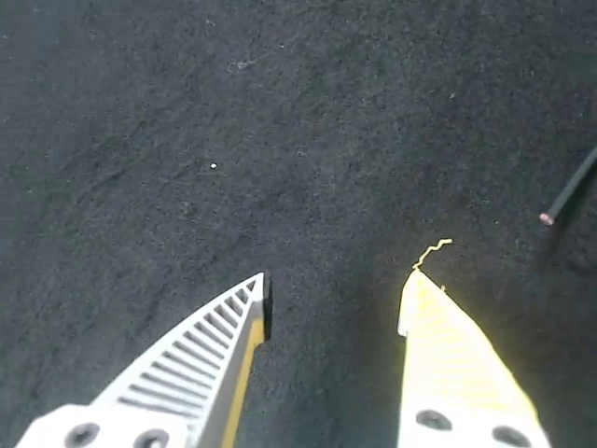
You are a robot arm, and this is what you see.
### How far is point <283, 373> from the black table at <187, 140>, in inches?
Going straight from point <283, 373> to the black table at <187, 140> covers 4.3 inches.

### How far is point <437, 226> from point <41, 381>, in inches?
Going straight from point <437, 226> to point <41, 381> covers 6.8 inches.

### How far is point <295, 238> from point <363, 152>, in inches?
Going straight from point <295, 238> to point <363, 152> covers 1.8 inches.

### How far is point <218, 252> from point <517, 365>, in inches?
Going straight from point <218, 252> to point <517, 365> covers 4.7 inches.

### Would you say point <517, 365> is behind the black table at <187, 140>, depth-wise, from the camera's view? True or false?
False

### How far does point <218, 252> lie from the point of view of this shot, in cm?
Along the camera's viewing axis, point <218, 252> is 17.7 centimetres out.

